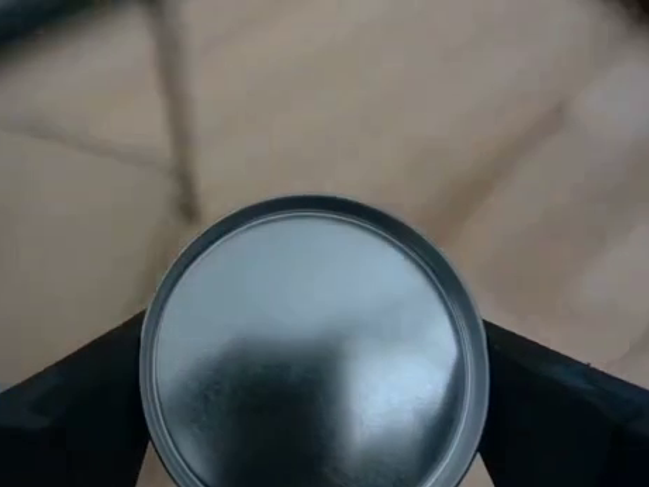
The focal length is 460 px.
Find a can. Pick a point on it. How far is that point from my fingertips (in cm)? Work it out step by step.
Where the fingertips would meet: pixel (314, 337), depth ~ 11.0 cm
Can: pixel (314, 352), depth ~ 9.1 cm
Forward = object depth - fingertip depth = 9.1 - 11.0 = -1.9 cm
Right of the fingertips ~ -0.2 cm
Down from the fingertips ~ 0.0 cm
Straight-line distance = sqrt(forward**2 + right**2 + down**2) = sqrt((-1.9)**2 + (-0.2)**2 + 0.0**2) = 1.9 cm
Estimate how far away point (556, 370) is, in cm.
7.5
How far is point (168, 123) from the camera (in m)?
0.277
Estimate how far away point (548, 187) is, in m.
0.284
